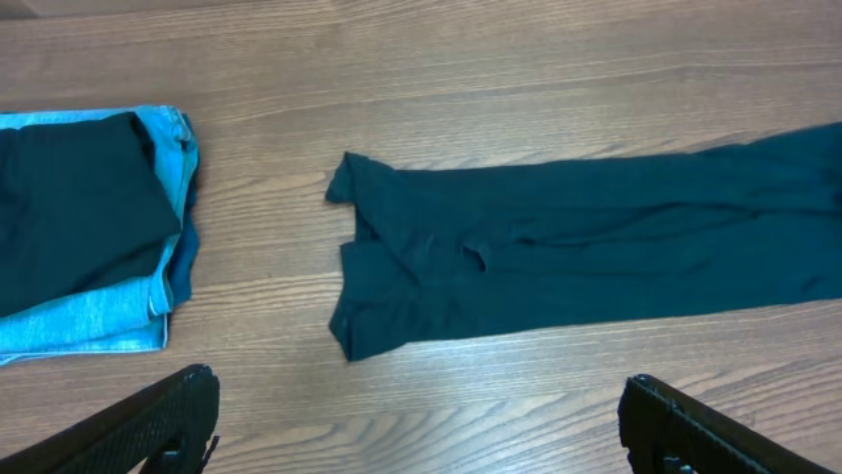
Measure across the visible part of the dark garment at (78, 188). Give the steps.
Physical size ≈ 15.2 cm
Edges: (70, 124), (92, 289)
Size in the image = √((92 − 70)² + (289 − 124)²) = 166 px
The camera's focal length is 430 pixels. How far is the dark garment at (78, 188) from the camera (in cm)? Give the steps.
Depth = focal length × physical size / size in the image = 430 × 15.2 / 166 = 39.4 cm
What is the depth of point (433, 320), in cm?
47.4
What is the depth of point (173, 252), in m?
0.451
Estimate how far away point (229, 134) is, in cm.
52.4
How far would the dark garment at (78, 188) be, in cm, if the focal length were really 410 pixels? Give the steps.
Depth = focal length × physical size / size in the image = 410 × 15.2 / 166 = 37.5 cm
